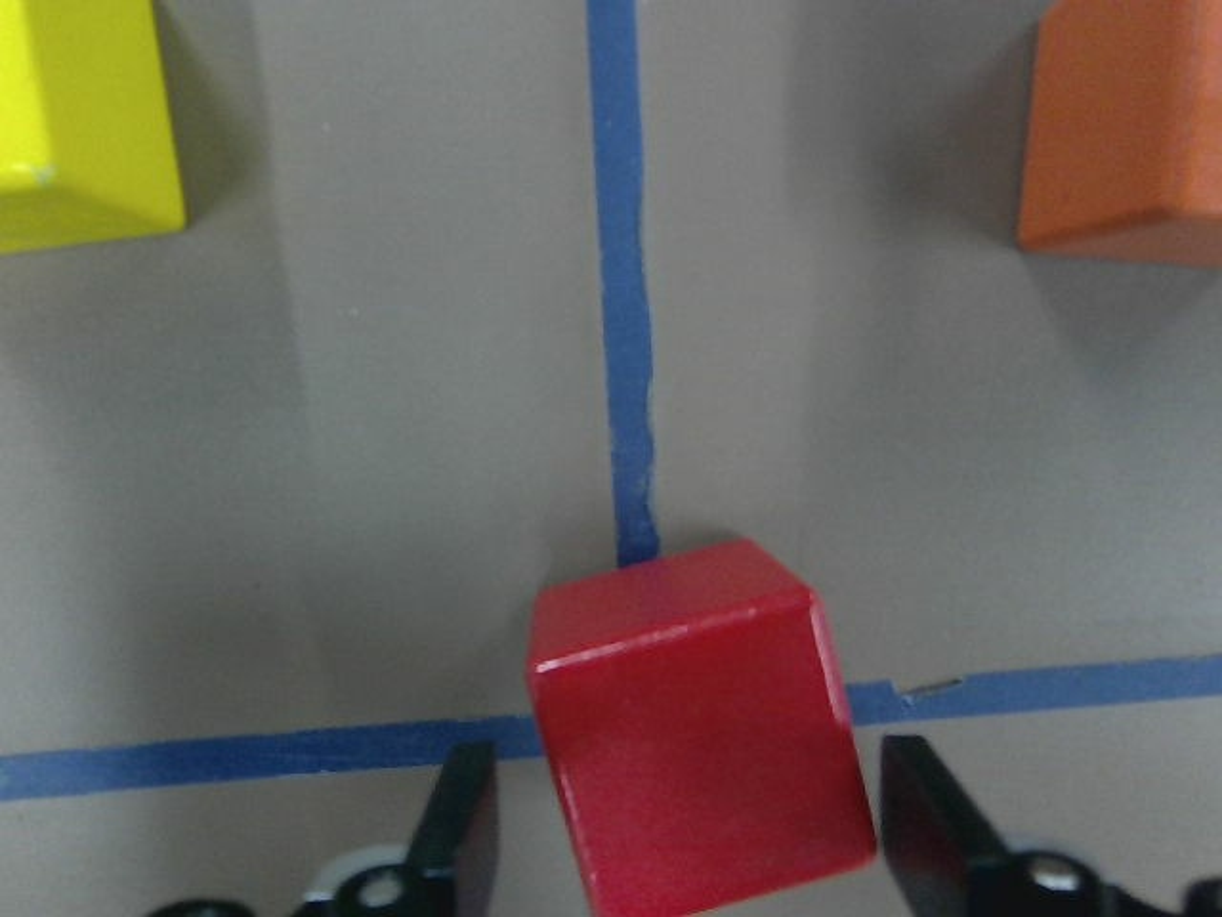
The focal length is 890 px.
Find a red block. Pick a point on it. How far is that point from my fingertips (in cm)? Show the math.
Where the fingertips would meet: at (684, 779), depth ≈ 16.0 cm
Red block: at (684, 673), depth ≈ 14.3 cm
Ahead = object depth − fingertip depth = 14.3 − 16.0 = -1.7 cm
Right of the fingertips ≈ -0.1 cm
Down from the fingertips ≈ -2.3 cm
Distance = √(ahead² + right² + down²) = √((-1.7)² + (-0.1)² + (-2.3)²) = 2.9 cm
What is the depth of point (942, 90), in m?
0.181
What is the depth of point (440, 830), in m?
0.125
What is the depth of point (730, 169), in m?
0.181
